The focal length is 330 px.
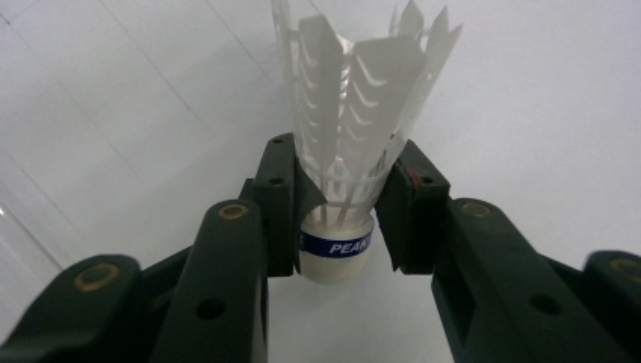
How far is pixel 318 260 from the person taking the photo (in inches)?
3.88

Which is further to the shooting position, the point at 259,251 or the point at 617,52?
the point at 617,52

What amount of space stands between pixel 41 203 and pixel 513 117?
18.2 centimetres

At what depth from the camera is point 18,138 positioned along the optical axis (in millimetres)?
116

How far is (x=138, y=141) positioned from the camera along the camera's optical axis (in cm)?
12.0

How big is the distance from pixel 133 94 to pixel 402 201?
0.338ft

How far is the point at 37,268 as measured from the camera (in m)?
0.117

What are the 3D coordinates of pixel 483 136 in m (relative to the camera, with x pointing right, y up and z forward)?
(0.065, 0.018, 0.131)

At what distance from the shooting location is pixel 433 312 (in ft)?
0.428

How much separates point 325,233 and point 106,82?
9.8 centimetres

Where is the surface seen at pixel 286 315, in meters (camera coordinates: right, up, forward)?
(-0.013, -0.051, 0.125)

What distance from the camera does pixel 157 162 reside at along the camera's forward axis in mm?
121

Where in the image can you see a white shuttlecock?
(343, 127)

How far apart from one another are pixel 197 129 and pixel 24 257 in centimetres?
7.7

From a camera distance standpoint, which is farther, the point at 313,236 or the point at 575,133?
the point at 575,133

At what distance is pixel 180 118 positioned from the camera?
12.1cm

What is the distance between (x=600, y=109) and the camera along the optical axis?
0.135 m

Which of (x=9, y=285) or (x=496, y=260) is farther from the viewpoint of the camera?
(x=9, y=285)
